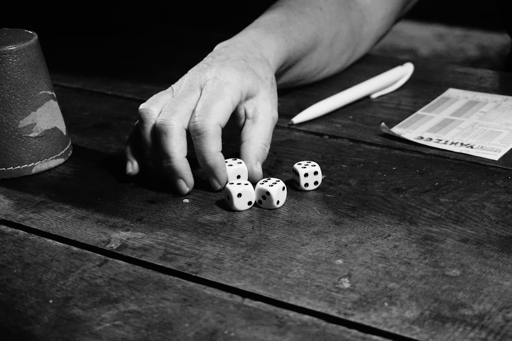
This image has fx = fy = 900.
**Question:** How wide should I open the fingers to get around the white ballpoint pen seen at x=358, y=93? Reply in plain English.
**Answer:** The width across the white ballpoint pen seen at x=358, y=93 works out to 9 millimeters.

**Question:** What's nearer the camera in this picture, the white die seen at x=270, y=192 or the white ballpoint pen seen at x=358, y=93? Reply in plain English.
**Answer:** Of the two, the white die seen at x=270, y=192 and the white ballpoint pen seen at x=358, y=93, the one nearest the camera is the white die.

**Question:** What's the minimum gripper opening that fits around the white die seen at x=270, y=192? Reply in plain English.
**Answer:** The white die seen at x=270, y=192 is roughly 17 millimeters across.

